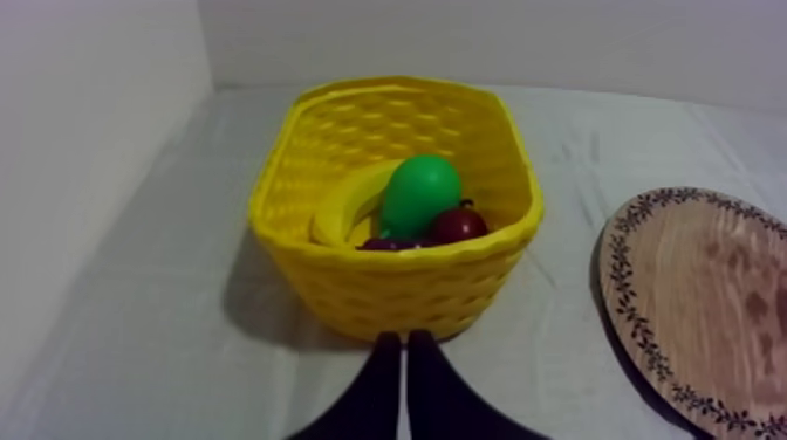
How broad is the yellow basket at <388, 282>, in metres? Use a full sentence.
Width-wise, the yellow basket at <388, 282> comes in at 0.178 metres.

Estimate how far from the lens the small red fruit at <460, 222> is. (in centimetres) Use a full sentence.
From the lens, the small red fruit at <460, 222> is about 34.2 centimetres away.

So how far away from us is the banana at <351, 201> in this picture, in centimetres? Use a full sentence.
The banana at <351, 201> is at a depth of 39.7 centimetres.

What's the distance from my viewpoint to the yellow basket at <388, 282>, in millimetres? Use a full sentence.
Measured from the camera, the yellow basket at <388, 282> is 243 millimetres away.

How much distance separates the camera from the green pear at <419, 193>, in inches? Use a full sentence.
The green pear at <419, 193> sits 14.1 inches from the camera.

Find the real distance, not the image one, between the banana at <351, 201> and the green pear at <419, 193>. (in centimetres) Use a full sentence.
Going straight from the banana at <351, 201> to the green pear at <419, 193> covers 7.0 centimetres.

